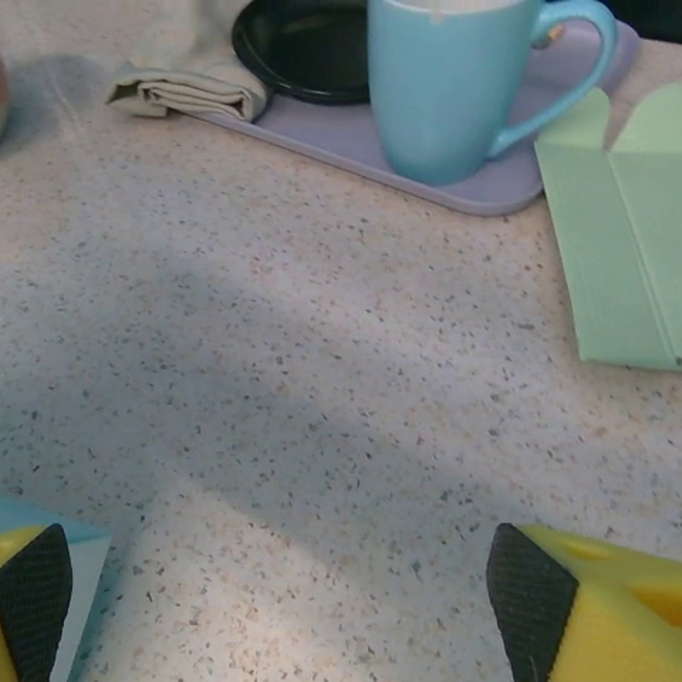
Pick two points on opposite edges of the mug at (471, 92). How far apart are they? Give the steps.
Physical size ≈ 10.6 cm
Opposite edges: (370, 92), (587, 92)
Size in the image = 587 - 370 = 217 px
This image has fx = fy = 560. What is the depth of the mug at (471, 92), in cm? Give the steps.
Distance from the camera = focal length · physical size / size in the image = 560 · 10.6 / 217 = 27.4 cm
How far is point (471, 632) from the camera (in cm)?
19.7
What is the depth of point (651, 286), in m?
0.257
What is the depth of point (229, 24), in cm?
42.0
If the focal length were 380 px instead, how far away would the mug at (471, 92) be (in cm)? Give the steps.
Distance from the camera = focal length · physical size / size in the image = 380 · 10.6 / 217 = 18.6 cm
